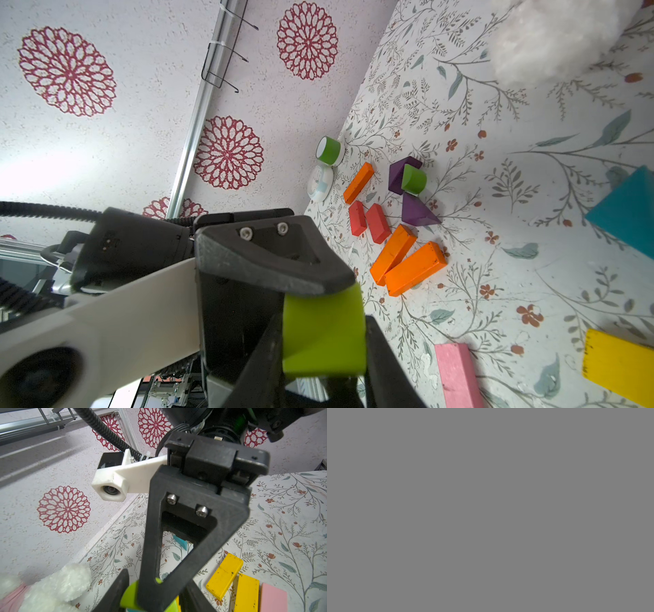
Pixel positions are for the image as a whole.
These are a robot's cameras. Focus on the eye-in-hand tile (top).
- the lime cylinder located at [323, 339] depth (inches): 3
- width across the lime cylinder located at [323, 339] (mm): 30
